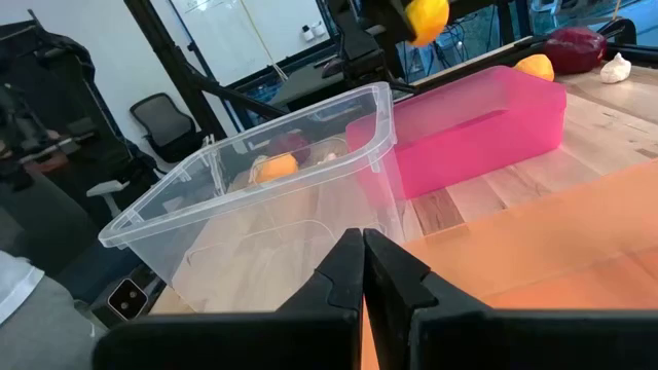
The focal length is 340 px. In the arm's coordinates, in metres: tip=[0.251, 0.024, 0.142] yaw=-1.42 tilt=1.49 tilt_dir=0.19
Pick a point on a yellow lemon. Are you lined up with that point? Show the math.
Yellow lemon: at (426, 20)
Going straight down, the gripper lands: below the image
Error right in the image ≈ 0.121 m
Error up in the image ≈ 0.378 m
Image right, in the arm's axes = (cos(yaw), sin(yaw)) = (cos(-1.42), sin(-1.42)) = (0.150, -0.989)
Image up, in the arm's axes = (-sin(yaw), cos(yaw)) = (0.989, 0.150)
Move = error right × image right + error up × image up = 0.121 × (0.150, -0.989) + 0.378 × (0.989, 0.150) = (0.392, -0.063) m
New position = tip + move = (0.251, 0.024) + (0.392, -0.063) = (0.643, -0.039) m
Distance to move = √(0.392² + (-0.063)²) = 0.397 m
Lined up (within 0.02 m)? 0.397 ≥ 0.02, so no
